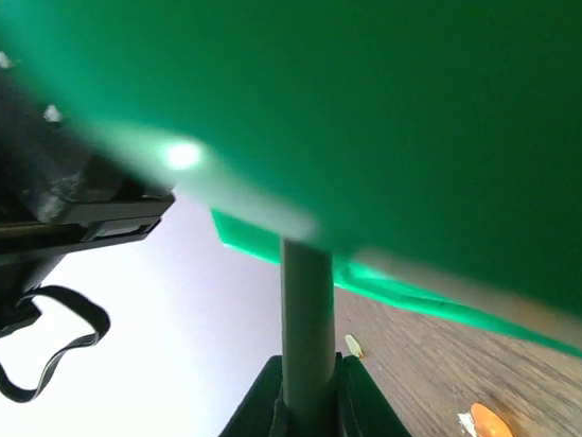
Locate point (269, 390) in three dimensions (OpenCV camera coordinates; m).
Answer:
(-0.004, 0.031, 0.073)

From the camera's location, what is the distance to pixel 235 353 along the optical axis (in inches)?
29.83

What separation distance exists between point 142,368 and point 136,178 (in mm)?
660

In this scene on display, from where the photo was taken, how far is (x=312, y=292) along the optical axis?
74 mm

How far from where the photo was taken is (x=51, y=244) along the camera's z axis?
0.436 feet

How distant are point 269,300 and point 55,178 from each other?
2.175 ft

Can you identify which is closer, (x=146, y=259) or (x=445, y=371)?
(x=445, y=371)

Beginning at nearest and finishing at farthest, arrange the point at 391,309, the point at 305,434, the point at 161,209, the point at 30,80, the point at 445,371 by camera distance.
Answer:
the point at 305,434, the point at 30,80, the point at 161,209, the point at 445,371, the point at 391,309

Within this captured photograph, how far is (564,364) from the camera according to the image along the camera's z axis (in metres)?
0.114

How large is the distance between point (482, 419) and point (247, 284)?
0.604 metres

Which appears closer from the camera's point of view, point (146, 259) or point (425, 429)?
point (425, 429)

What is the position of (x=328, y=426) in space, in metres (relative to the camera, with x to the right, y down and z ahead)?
(0.007, 0.037, 0.071)

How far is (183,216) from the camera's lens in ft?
2.267

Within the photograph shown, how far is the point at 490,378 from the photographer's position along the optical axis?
0.156 m

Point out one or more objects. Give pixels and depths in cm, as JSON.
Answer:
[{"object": "thin grey rod", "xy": [306, 293], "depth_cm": 7.4}]

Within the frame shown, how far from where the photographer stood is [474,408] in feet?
0.529

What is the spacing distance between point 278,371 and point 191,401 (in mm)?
756

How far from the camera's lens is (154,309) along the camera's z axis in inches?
27.67
